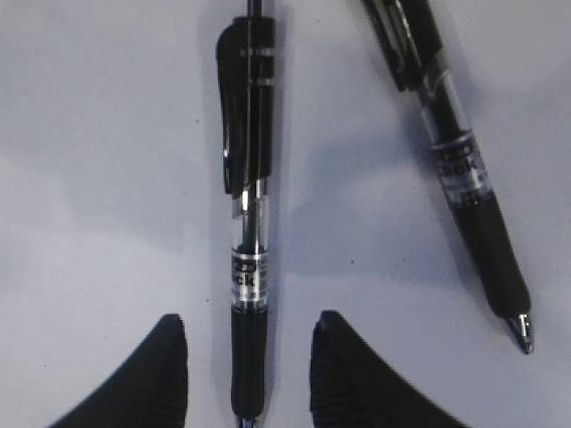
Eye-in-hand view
Query: how much left or right till im lined up with the black pen at (406, 29)
(in meters)
Result: 0.042 metres to the right
Query: Up or down from the gripper's aim in the wrist cam: how far to the black pen at (406, 29) (meters)?
Result: 0.065 metres up
Query: What advance is still needed to bring the fingertips level with the black pen at (406, 29) (meters)?
Result: approximately 0.037 metres
